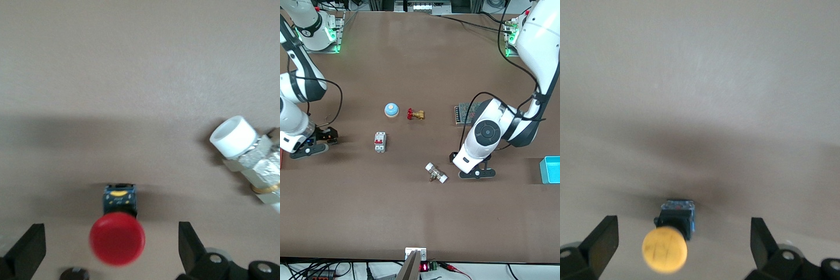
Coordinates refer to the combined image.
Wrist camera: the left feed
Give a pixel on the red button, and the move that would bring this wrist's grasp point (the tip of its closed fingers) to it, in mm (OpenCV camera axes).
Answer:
[118, 238], offset (5, 2, -13)

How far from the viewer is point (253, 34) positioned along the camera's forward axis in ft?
0.693

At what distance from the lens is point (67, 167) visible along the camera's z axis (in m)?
0.218

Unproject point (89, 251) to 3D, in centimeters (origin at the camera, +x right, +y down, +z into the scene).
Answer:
(-5.3, 11.7, 23.1)

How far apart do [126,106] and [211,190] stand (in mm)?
120

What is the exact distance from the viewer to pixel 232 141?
192mm

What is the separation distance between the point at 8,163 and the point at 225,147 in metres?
0.203

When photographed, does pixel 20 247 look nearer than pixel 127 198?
Yes

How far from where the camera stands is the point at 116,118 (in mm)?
215

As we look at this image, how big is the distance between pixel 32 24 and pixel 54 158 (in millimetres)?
125

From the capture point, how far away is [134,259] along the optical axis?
0.152 metres

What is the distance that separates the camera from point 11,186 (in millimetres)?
218

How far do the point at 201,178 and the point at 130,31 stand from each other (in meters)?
0.154

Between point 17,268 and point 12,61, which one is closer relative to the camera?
point 17,268

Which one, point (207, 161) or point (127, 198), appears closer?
point (127, 198)

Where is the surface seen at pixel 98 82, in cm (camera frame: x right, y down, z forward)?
(-3.8, -5.4, 20.9)

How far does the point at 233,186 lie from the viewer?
0.754 ft

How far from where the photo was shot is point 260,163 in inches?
7.51
